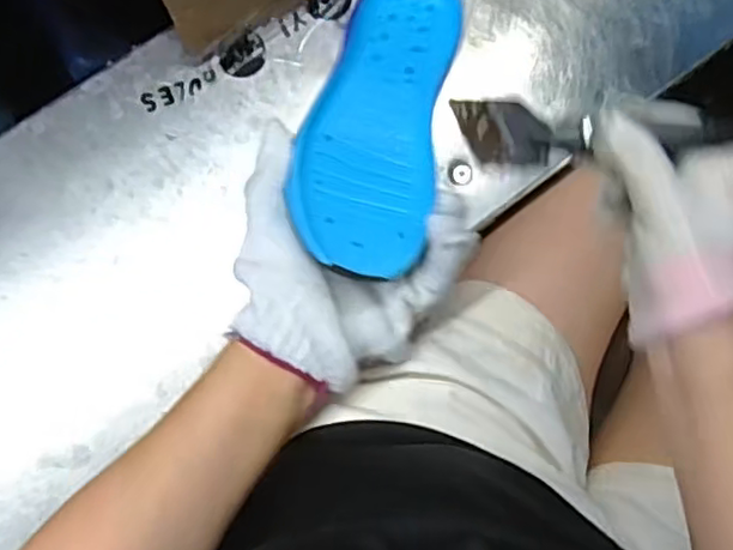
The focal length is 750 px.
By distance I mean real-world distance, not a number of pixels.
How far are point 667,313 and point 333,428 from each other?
213mm

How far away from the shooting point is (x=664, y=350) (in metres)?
0.344

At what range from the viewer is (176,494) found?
38.6 cm

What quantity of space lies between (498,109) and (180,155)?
25.3 centimetres

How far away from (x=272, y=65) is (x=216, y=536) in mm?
316

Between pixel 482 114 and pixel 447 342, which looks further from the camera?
pixel 447 342

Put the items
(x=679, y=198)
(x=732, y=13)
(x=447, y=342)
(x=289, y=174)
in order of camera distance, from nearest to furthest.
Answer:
(x=679, y=198) → (x=289, y=174) → (x=447, y=342) → (x=732, y=13)

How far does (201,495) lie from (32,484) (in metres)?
0.180

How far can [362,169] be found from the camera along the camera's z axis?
45.6 centimetres

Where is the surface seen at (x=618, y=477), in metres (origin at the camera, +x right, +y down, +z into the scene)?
(0.184, 0.147, 0.535)

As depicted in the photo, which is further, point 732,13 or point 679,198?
point 732,13

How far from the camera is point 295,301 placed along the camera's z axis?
421 millimetres

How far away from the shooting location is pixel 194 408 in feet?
1.358

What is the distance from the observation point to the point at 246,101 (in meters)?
0.532

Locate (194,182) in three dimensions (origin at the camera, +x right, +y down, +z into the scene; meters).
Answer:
(-0.116, -0.063, 0.524)

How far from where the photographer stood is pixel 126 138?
20.68 inches

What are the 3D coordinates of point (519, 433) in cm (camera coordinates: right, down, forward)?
(9.8, 10.1, 47.4)

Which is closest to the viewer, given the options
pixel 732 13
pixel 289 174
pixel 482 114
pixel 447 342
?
pixel 482 114

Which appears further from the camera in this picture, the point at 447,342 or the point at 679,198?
the point at 447,342

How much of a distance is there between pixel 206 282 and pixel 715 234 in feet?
1.086

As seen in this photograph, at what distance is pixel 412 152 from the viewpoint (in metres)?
0.467

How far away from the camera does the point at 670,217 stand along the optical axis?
326mm

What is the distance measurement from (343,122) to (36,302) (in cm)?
23.6
